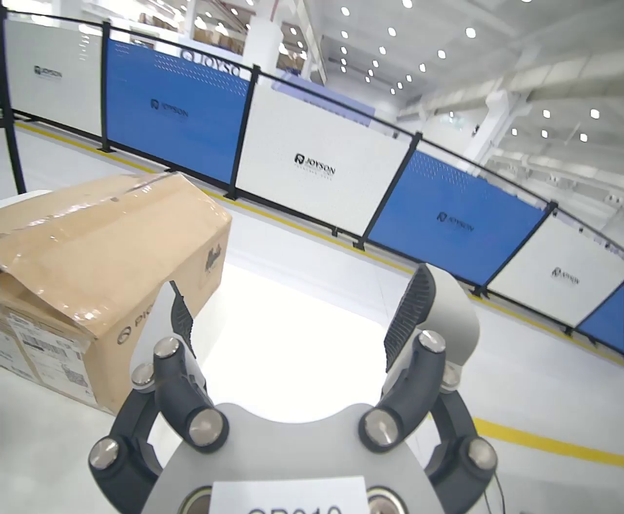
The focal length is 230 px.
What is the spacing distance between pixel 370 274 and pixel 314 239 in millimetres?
612

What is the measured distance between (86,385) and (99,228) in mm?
170

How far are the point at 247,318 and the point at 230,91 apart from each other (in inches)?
91.33

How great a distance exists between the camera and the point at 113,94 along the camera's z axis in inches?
83.93

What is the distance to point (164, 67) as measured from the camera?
1980 millimetres

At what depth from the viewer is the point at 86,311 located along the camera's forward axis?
19.7 cm

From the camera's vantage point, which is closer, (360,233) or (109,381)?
(109,381)

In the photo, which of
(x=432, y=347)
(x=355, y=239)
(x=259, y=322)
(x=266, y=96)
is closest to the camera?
(x=432, y=347)

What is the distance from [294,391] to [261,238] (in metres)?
1.645

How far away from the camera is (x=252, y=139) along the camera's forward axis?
2.215 meters

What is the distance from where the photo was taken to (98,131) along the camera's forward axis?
7.574 feet

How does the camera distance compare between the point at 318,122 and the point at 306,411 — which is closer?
the point at 306,411

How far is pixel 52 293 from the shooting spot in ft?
0.622

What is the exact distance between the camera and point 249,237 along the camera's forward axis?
190.8cm

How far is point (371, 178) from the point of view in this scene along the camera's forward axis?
2244 millimetres

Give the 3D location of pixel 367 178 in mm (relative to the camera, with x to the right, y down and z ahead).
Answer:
(608, -780, 2250)

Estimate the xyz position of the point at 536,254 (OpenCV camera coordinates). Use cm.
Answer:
(238.2, -6.5, 225.6)

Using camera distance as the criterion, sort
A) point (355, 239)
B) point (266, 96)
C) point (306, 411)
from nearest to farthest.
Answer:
point (306, 411) → point (266, 96) → point (355, 239)

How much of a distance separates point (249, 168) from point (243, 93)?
0.659 m

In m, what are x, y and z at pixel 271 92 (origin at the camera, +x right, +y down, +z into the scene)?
(-0.287, -1.475, 1.994)

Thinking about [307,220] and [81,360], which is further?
[307,220]

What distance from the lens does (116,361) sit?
23.2cm

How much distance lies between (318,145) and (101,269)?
7.354ft
